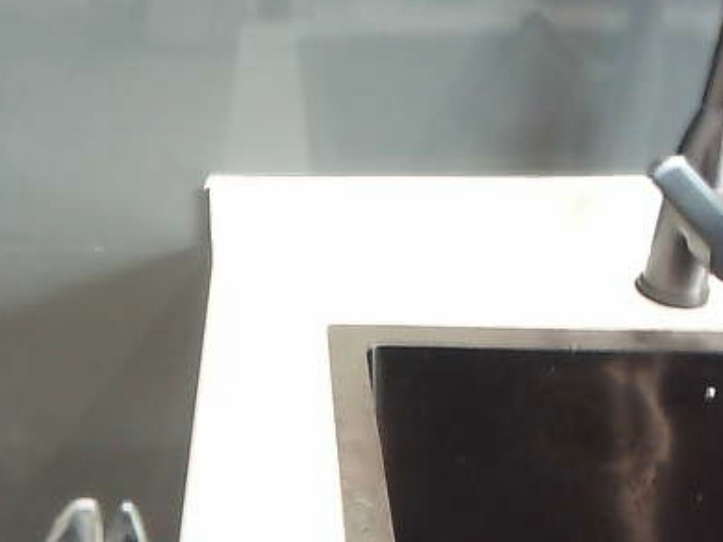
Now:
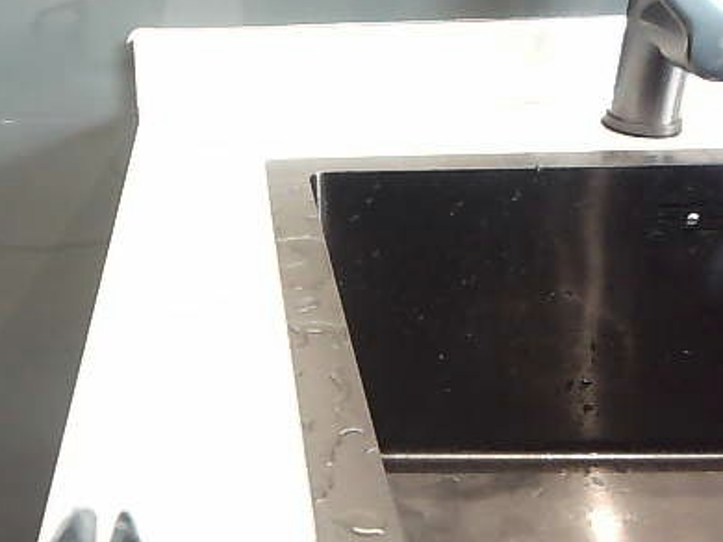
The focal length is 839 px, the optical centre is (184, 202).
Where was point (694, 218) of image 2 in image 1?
[711, 392]
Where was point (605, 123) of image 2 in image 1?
[637, 286]
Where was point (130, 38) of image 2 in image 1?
[206, 185]
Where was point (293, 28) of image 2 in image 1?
[353, 178]
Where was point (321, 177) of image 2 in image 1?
[377, 351]
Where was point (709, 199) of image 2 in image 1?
out of view
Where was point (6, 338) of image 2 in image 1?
[90, 420]
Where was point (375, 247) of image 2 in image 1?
[424, 405]
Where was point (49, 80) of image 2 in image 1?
[132, 214]
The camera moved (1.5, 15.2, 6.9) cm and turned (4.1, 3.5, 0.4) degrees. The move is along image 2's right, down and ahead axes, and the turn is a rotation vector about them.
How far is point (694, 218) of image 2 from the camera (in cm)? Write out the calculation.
In image 1: (711, 392)
Lens distortion: small
With the camera's turn undone = (711, 392) rotated by (-4.1, -3.5, -0.4) degrees = (652, 445)
Disparity in y = 445 - 218 = 227 px
Pixels from centre = 445 - 202 = 243 px
Depth = (focal length * move down - pixels from centre * move ahead) / disparity = (839 * 15.2 - 243 * 6.9) / 227 = (12752.8 - 1676.7) / 227 = 11076.1 / 227 = 48.8 cm
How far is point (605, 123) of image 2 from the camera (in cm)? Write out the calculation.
In image 1: (637, 286)
Lens distortion: small
With the camera's turn undone = (637, 286) rotated by (-4.1, -3.5, -0.4) degrees = (577, 341)
Disparity in y = 341 - 123 = 218 px
Pixels from centre = 341 - 202 = 139 px
Depth = (focal length * move down - pixels from centre * move ahead) / disparity = (839 * 15.2 - 139 * 6.9) / 218 = (12752.8 - 959.1) / 218 = 11793.7 / 218 = 54.1 cm
